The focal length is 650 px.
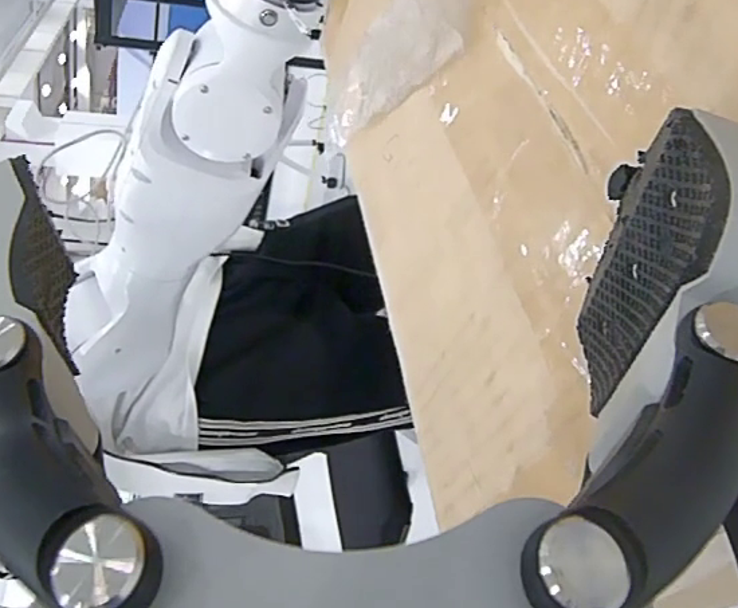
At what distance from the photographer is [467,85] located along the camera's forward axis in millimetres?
194

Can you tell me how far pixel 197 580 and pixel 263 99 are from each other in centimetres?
39.2

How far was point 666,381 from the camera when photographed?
0.253ft

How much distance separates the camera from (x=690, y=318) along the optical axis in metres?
0.078

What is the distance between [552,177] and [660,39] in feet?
0.158

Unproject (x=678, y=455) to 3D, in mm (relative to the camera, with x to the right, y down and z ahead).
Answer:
(31, 15, 70)

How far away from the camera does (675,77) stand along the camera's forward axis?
4.30 inches

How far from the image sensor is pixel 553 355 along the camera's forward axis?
0.525ft

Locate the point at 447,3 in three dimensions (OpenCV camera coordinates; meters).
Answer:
(0.024, -0.099, 0.203)

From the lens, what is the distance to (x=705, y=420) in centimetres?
7.1

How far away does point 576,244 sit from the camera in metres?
0.149

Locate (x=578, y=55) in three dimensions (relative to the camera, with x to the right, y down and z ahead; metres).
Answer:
(0.047, -0.055, 0.139)

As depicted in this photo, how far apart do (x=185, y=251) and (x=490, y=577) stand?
1.539 feet

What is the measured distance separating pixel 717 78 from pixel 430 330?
5.34 inches

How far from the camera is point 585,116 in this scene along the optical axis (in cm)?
13.9

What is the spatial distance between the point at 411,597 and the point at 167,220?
1.482ft

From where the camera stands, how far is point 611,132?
13.2cm
